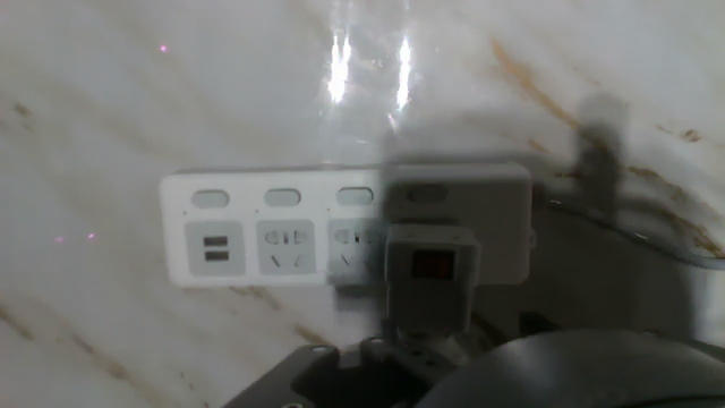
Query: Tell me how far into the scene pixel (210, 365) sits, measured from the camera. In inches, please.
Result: About 13.9 in.
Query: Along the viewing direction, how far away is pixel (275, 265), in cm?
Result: About 30.1 cm.
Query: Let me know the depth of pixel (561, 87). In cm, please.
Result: About 30.0 cm.
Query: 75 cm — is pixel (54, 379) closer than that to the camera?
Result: Yes.
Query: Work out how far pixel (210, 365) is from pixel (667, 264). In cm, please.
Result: About 30.3 cm.
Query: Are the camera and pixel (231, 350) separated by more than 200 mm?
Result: Yes.
